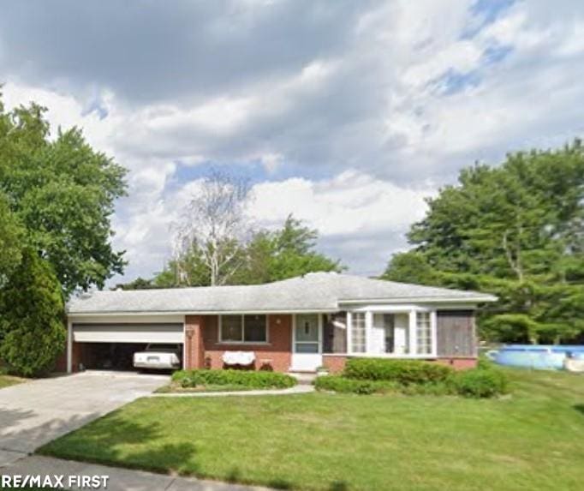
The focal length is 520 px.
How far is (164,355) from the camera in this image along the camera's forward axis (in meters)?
19.9

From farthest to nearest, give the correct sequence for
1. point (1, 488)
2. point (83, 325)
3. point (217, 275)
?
point (217, 275)
point (83, 325)
point (1, 488)

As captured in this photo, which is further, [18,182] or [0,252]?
[18,182]

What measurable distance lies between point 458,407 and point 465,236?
1145 inches

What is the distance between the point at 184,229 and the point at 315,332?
2469cm

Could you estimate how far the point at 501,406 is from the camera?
12.7m

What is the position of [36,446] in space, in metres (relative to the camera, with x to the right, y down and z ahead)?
(-4.62, 3.62, 9.37)

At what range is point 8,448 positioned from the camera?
9.25 m

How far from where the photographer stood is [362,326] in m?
18.0

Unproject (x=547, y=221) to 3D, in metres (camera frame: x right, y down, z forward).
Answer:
(17.39, -1.63, 35.25)

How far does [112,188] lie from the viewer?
27891mm

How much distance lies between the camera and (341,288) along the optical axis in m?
19.8

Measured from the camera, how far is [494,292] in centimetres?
2895

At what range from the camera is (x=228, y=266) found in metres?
42.2

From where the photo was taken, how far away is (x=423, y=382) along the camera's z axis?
15.1 meters

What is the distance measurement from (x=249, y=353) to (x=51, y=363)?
783 cm

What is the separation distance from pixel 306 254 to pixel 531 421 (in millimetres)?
42958

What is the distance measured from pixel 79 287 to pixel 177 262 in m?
15.4

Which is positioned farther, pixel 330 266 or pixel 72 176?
pixel 330 266

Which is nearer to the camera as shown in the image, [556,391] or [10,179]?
[556,391]

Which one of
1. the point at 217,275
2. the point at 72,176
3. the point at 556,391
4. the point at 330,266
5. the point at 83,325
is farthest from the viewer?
the point at 330,266

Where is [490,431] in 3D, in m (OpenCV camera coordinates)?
(3.90, 3.65, 10.19)

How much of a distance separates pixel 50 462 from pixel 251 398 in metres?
6.16
